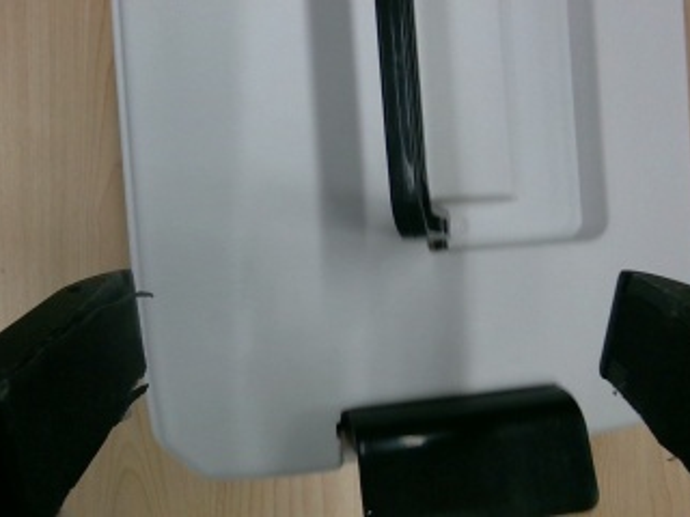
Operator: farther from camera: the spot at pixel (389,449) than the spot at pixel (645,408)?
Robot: Yes
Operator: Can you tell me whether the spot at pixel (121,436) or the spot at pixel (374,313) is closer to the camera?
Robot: Comparing the spot at pixel (121,436) and the spot at pixel (374,313), the smaller distance from the camera belongs to the spot at pixel (374,313).
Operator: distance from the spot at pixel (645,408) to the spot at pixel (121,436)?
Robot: The distance from the spot at pixel (645,408) to the spot at pixel (121,436) is 26.4 cm.
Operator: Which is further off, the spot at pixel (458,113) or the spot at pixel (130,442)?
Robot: Of the pair the spot at pixel (458,113) and the spot at pixel (130,442), the one farther out is the spot at pixel (130,442).
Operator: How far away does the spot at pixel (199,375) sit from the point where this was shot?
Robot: The estimated depth of the spot at pixel (199,375) from the camera is 12.7 cm.
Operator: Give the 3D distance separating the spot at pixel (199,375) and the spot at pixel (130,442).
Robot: Taking depth into account, the spot at pixel (199,375) and the spot at pixel (130,442) are 17.4 cm apart.
